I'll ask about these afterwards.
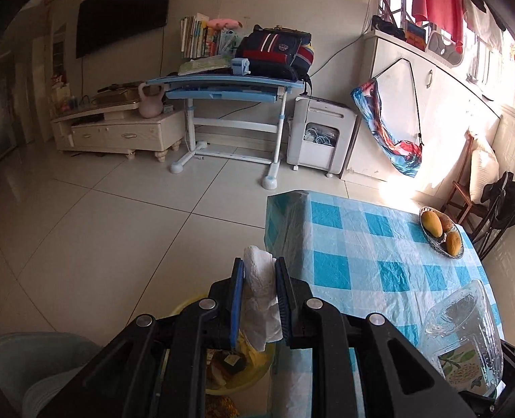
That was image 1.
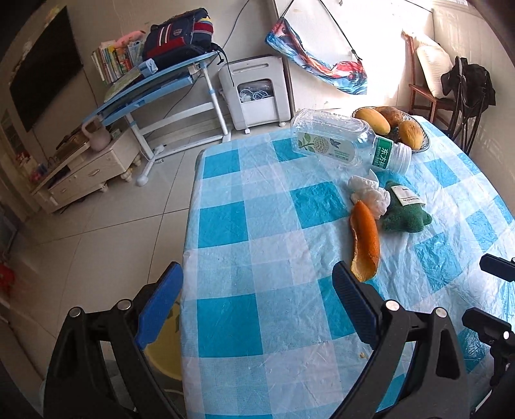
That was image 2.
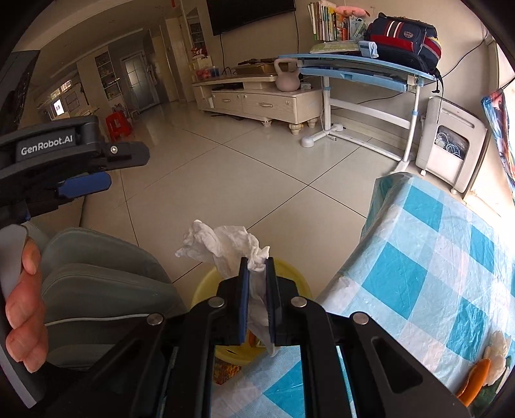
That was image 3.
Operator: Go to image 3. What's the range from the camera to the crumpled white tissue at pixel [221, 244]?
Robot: 13.4cm
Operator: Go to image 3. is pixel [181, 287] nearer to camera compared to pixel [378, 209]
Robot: no
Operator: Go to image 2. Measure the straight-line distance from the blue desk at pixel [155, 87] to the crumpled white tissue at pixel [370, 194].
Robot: 102.7cm
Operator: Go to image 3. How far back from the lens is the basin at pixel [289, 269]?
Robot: 36.4cm
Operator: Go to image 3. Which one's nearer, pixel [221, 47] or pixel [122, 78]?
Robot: pixel [221, 47]
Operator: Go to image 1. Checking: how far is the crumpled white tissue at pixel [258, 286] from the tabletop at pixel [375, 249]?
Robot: 27.5cm
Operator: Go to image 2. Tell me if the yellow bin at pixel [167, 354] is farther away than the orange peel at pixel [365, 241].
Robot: yes
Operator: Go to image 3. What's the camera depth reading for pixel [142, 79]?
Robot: 344.2cm
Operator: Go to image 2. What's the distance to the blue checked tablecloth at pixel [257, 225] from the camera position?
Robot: 21.1cm
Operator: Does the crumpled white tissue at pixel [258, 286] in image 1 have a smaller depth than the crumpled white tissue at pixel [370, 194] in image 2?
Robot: yes
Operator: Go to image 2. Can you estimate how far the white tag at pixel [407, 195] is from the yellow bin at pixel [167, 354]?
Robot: 50.7cm
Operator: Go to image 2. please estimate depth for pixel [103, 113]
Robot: 74.7cm
